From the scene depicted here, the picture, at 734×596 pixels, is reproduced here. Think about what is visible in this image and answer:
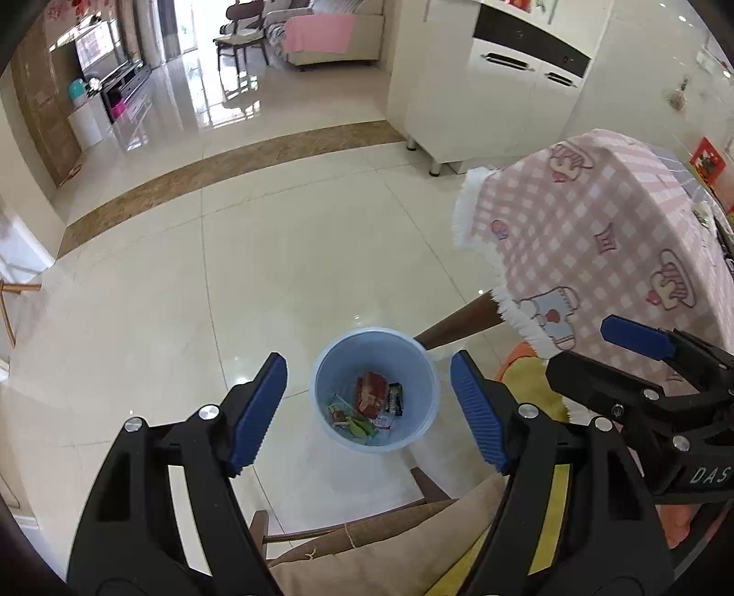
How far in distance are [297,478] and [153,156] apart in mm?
1796

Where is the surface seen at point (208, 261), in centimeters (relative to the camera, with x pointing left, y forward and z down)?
(55.8, 87.8, -7.7)

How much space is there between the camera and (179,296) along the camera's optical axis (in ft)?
2.614

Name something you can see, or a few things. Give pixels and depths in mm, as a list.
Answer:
- desk [597,220]: 188 mm

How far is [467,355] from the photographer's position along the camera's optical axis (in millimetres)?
107

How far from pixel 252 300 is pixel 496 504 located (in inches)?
31.87

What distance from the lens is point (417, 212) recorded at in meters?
1.084

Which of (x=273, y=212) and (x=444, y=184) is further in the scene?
(x=444, y=184)

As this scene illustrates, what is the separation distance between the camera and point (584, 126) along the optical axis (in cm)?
104.2

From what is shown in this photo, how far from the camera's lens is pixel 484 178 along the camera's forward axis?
0.299 meters

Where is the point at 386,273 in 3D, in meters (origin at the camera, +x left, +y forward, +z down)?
(-0.060, 0.924, -0.034)

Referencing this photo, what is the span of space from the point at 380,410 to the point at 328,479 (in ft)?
0.783

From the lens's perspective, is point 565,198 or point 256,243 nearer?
point 565,198

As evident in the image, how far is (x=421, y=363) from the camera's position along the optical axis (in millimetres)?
549

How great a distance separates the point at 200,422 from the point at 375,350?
560mm

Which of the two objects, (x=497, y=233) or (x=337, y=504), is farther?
(x=337, y=504)

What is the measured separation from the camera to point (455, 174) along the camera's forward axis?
1.254 m

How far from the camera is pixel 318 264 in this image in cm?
91.4
